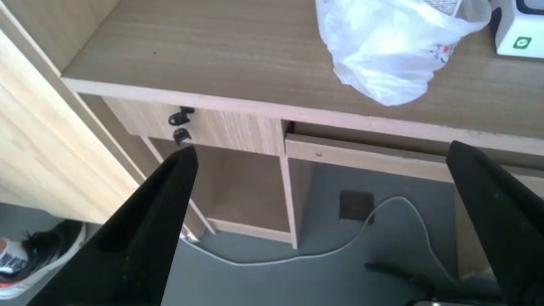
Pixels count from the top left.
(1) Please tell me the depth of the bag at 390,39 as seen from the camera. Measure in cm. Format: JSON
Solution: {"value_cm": 36.8}
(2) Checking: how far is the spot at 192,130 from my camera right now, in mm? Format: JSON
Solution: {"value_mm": 558}
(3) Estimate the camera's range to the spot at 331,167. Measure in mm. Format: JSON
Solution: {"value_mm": 1215}
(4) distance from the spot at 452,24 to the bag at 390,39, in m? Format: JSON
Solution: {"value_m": 0.070}
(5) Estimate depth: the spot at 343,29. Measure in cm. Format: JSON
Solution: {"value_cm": 40.3}
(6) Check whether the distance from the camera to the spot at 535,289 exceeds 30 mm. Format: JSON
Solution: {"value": true}
